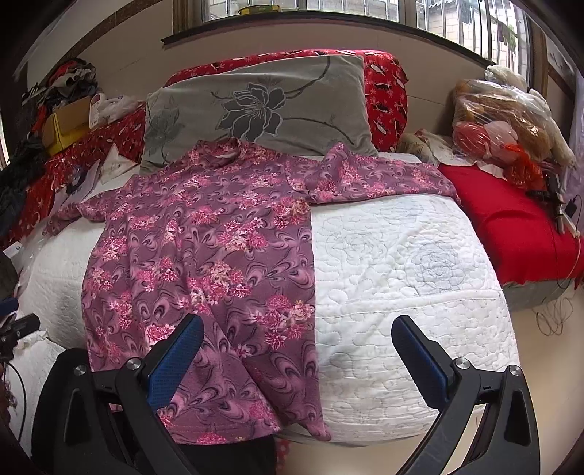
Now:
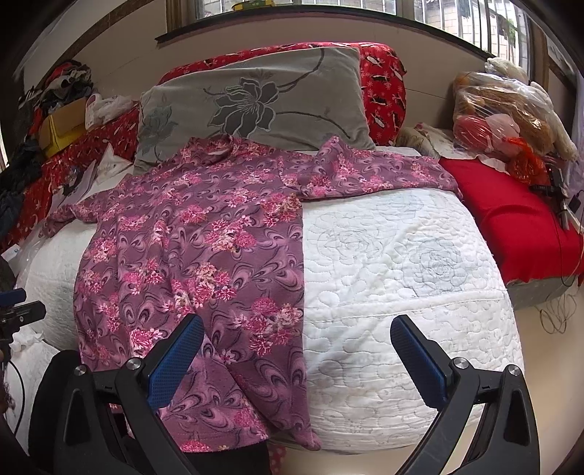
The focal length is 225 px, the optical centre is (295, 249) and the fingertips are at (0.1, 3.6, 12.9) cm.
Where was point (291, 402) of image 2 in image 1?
[304, 393]
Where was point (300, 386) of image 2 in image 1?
[313, 377]
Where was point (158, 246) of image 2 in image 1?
[171, 245]
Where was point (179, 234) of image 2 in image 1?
[192, 234]
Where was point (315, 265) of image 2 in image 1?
[324, 265]
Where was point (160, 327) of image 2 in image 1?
[175, 323]
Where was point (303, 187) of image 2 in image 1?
[311, 192]
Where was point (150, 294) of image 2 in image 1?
[166, 291]
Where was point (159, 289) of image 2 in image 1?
[174, 287]
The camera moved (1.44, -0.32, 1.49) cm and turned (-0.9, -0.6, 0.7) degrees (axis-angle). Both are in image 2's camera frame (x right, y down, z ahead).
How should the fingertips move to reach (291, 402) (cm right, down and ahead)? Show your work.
In image 1: (304, 393)
Lens distortion: too large to triangulate
Estimated depth ≈ 15.4 cm
Right of the camera ≈ -0.3 cm
Down from the camera ≈ 12.5 cm
Offset = (right, down, depth) − fingertips = (-0.3, 12.5, 15.4) − (0.1, 3.6, 12.9) = (-0.4, 8.9, 2.5) cm
Between the fingers? no
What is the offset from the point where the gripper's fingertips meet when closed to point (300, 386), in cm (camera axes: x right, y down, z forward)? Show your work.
In image 1: (313, 377)
Lens distortion: too large to triangulate
Estimated depth ≈ 16.1 cm
Right of the camera ≈ 0.4 cm
Down from the camera ≈ 11.2 cm
Offset = (right, down, depth) − fingertips = (0.4, 11.2, 16.1) − (0.1, 3.6, 12.9) = (0.3, 7.6, 3.2) cm
Between the fingers? no
